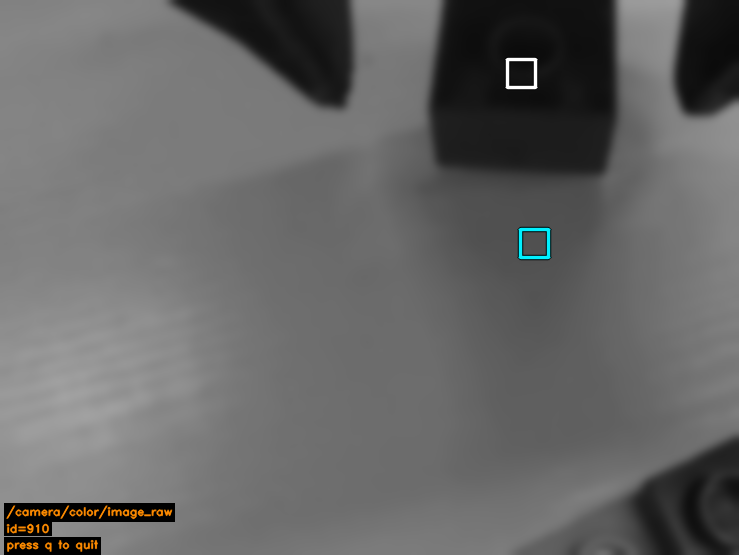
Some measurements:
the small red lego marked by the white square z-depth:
140 millimetres
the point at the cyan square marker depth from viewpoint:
150 millimetres
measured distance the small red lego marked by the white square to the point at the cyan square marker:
30 millimetres
